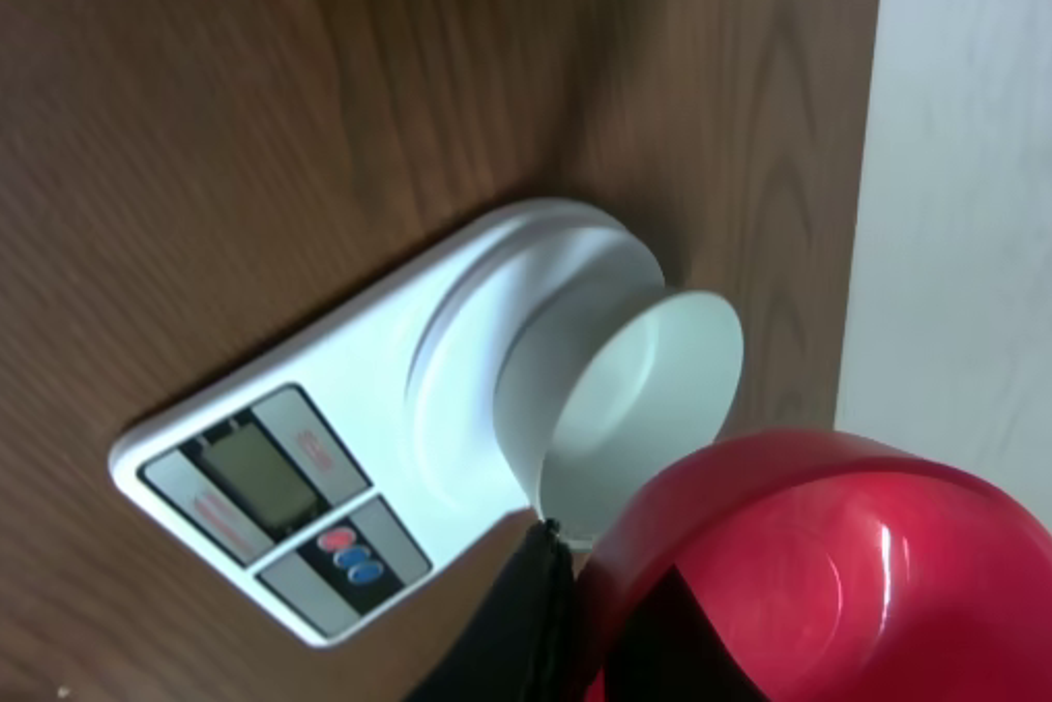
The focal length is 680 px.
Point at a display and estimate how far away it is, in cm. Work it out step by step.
Pixel: (245, 456)
Opposite edges: (239, 495), (284, 456)
Apparent span = sqrt((284 - 239)^2 + (495 - 456)^2) = 60 px
Real span ≈ 2.1 cm
Depth = focal length * real span / apparent span = 680 * 2.1 / 60 = 23.8 cm
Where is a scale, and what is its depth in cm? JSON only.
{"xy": [324, 475], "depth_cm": 25.7}
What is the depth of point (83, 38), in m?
0.17
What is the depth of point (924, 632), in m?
0.11
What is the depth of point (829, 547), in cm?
10.3
